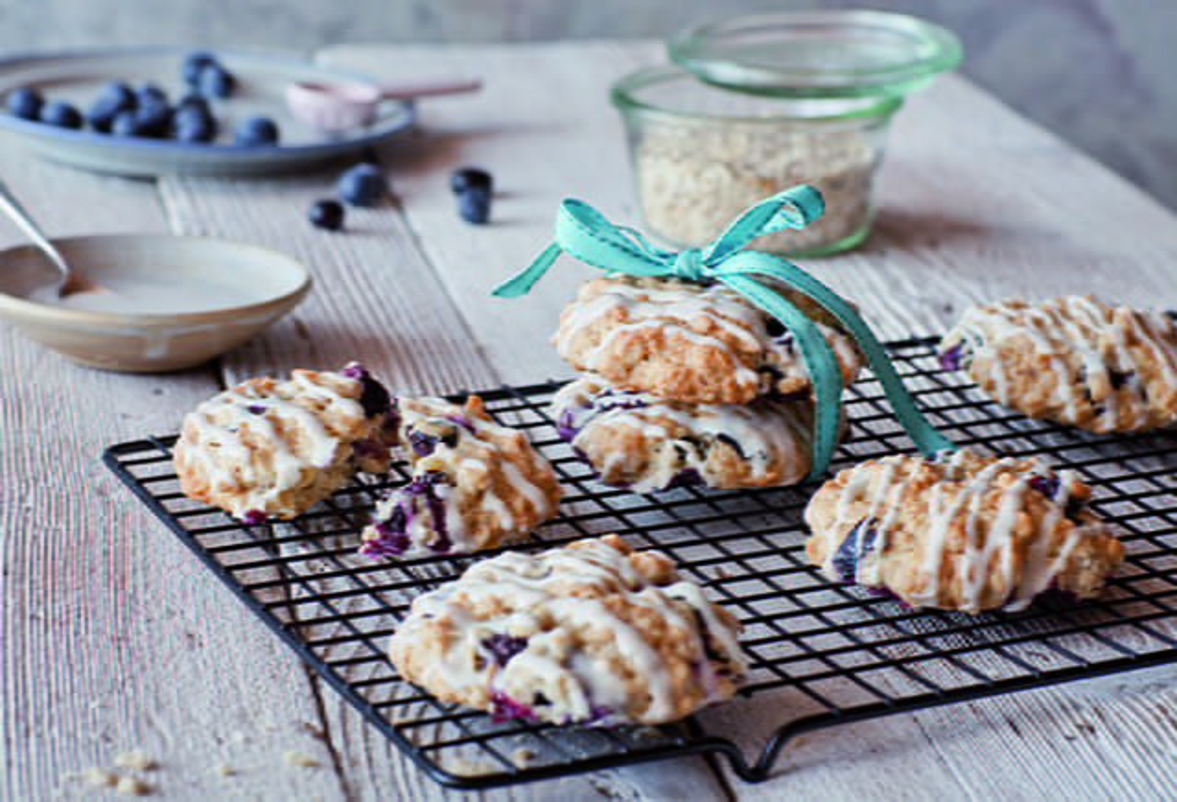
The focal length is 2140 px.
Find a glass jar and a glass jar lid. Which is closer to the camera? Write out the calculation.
Glass jar: at (774, 122), depth ≈ 69.7 cm
Glass jar lid: at (816, 52), depth ≈ 78.6 cm
Comparison: 69.7 < 78.6
Answer: glass jar
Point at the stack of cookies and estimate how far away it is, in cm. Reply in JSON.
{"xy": [689, 384], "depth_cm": 52.1}
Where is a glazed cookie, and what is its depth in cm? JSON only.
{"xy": [573, 638], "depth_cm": 45.3}
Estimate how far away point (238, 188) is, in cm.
77.0
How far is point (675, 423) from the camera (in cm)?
53.8
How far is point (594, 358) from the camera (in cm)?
52.8
